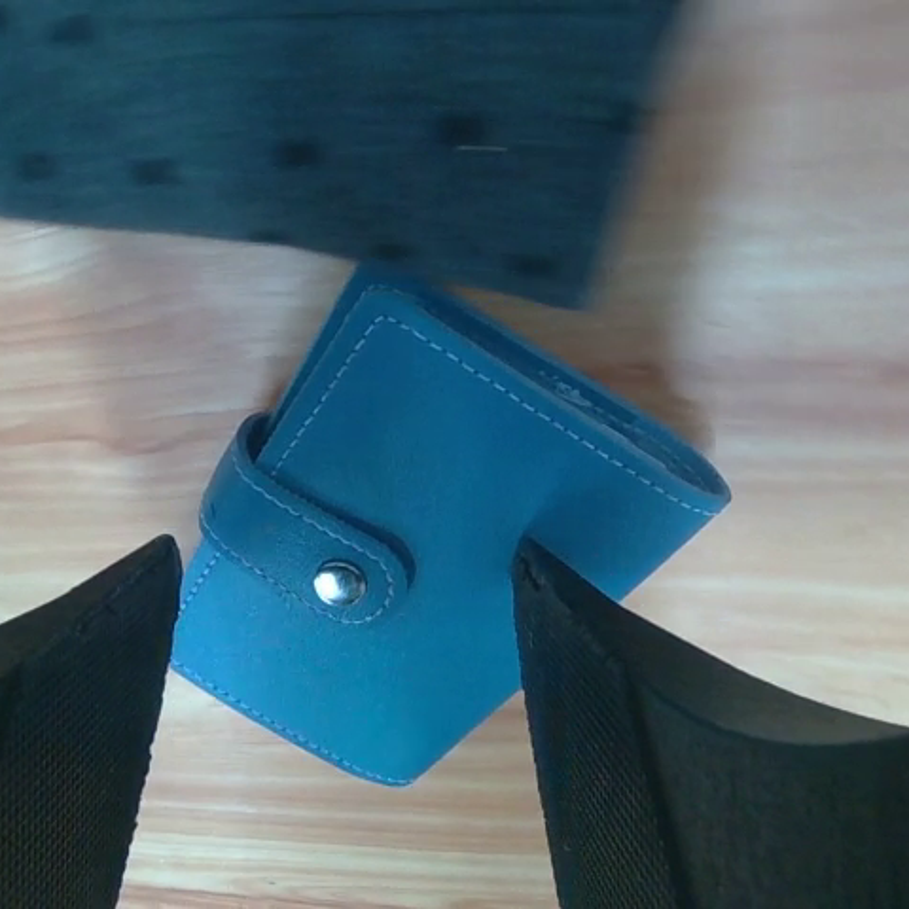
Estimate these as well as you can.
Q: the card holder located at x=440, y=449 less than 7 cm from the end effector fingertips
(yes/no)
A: yes
